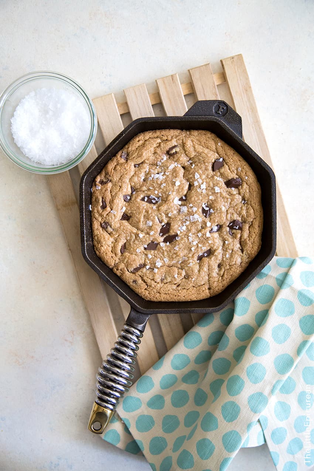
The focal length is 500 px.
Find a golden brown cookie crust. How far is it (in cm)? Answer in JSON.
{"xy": [177, 219], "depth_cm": 51.2}
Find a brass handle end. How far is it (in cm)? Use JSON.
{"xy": [99, 419], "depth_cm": 51.9}
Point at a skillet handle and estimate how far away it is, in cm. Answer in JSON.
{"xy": [116, 372], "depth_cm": 50.8}
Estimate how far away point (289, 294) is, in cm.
52.5
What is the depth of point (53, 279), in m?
0.574
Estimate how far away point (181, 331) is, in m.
0.567
